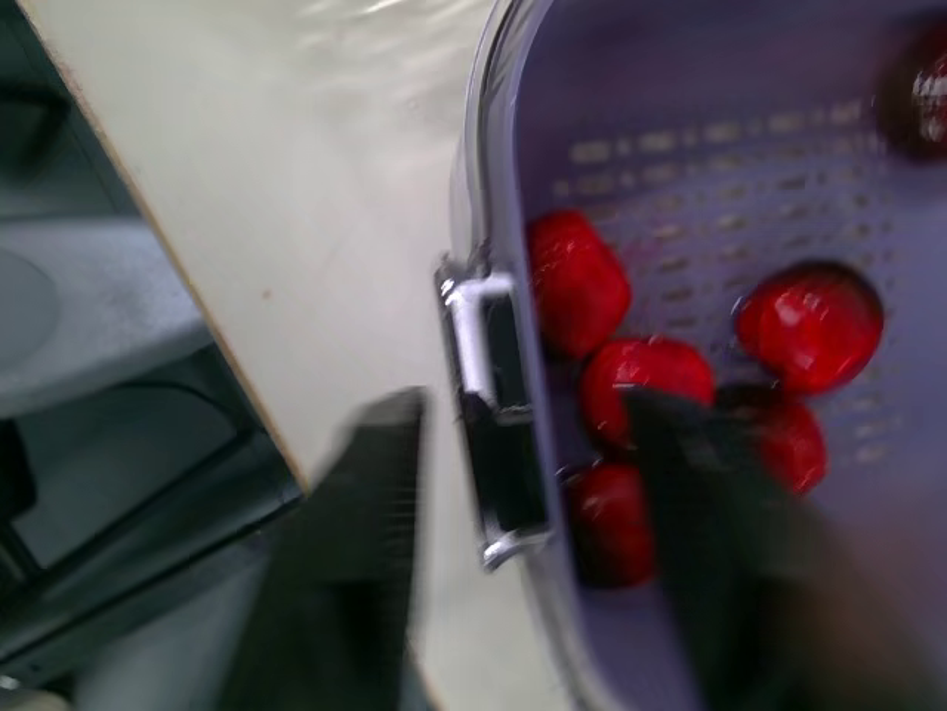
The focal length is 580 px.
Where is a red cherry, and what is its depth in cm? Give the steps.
Position in the image: (662, 363)
Endpoints: (583, 414), (697, 353)
Size in pixels = √((697 − 583)² + (414 − 353)²) = 129 px
Actual size ≈ 2.8 cm
Depth = focal length × actual size ÷ size in pixels = 580 × 2.8 ÷ 129 = 12.6 cm
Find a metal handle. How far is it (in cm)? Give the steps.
Position in the image: (475, 304)
Endpoints: (474, 279), (514, 555)
Size in pixels = √((514 − 474)² + (555 − 279)²) = 279 px
Actual size ≈ 4.1 cm
Depth = focal length × actual size ÷ size in pixels = 580 × 4.1 ÷ 279 = 8.5 cm
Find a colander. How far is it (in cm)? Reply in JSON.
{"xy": [705, 126], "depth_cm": 14.6}
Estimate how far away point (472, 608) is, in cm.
16.8
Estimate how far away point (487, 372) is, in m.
0.09
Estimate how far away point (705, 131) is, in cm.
14.7
